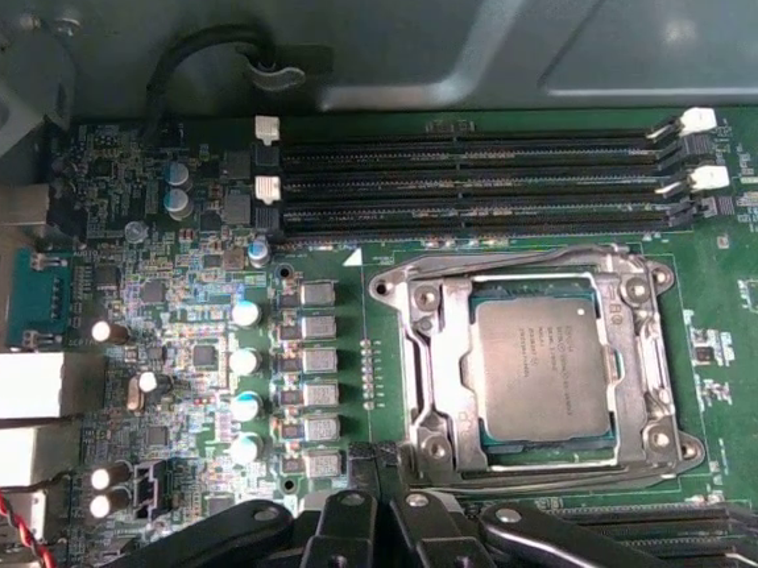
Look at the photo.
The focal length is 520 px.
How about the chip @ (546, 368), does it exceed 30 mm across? Yes
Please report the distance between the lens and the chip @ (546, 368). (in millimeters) Around 161 mm
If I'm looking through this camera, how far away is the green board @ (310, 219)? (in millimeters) Around 176 mm
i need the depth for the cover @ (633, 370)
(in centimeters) Around 16.3 cm
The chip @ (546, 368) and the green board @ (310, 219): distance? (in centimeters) Around 8.9 cm
